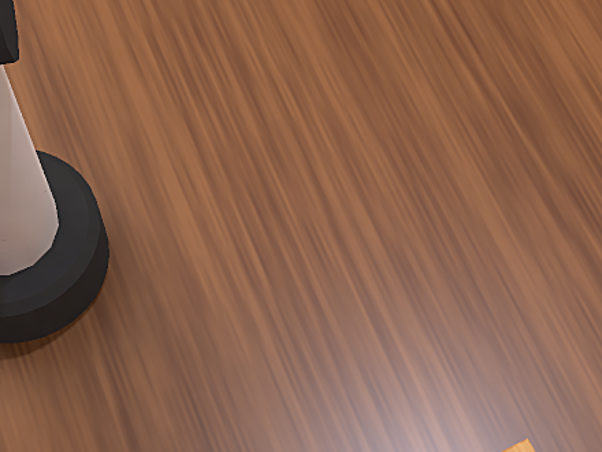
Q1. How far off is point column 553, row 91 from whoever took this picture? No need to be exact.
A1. It's roughly 0.59 metres from the lens.

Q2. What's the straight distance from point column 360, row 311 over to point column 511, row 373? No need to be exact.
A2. Just about 0.07 metres.

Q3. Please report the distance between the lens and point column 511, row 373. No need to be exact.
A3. About 0.52 metres from the camera.

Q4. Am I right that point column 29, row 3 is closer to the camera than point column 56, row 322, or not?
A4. No.

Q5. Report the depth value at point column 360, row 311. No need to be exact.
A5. About 0.54 metres from the camera.

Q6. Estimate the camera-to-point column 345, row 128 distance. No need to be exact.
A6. About 0.58 metres from the camera.

